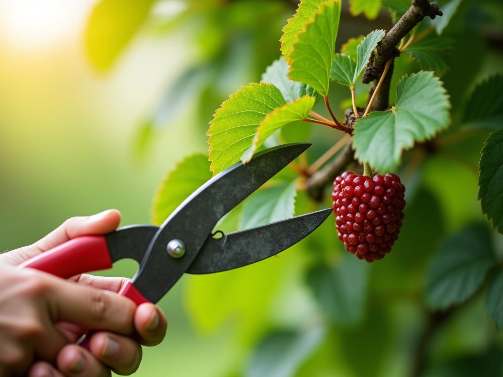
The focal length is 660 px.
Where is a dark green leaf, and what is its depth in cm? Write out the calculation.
Location: (402, 122)
Opposite edges: (361, 160), (442, 85)
Apparent span = √((442 − 361)² + (160 − 85)²) = 110 px
Actual span ≈ 4.5 cm
Distance from the camera = focal length × actual span ÷ apparent span = 660 × 4.5 ÷ 110 = 27.0 cm
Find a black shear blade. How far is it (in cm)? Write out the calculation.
Location: (205, 218)
Opposite edges: (134, 286), (307, 143)
Apparent span = √((307 − 134)² + (286 − 143)²) = 224 px
Actual span ≈ 10.7 cm
Distance from the camera = focal length × actual span ÷ apparent span = 660 × 10.7 ÷ 224 = 31.5 cm
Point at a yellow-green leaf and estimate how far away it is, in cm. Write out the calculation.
Location: (240, 122)
Opposite edges: (210, 169), (268, 84)
Apparent span = √((268 − 210)² + (169 − 84)²) = 103 px
Actual span ≈ 4.7 cm
Distance from the camera = focal length × actual span ÷ apparent span = 660 × 4.7 ÷ 103 = 30.1 cm
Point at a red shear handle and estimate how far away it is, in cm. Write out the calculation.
Location: (73, 257)
Opposite edges: (20, 266), (108, 250)
Apparent span = √((108 − 20)² + (266 − 250)²) = 89 px
Actual span ≈ 4.1 cm
Distance from the camera = focal length × actual span ÷ apparent span = 660 × 4.1 ÷ 89 = 30.4 cm
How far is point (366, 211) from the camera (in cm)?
29.6
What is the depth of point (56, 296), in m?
0.28
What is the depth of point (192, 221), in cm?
31.4
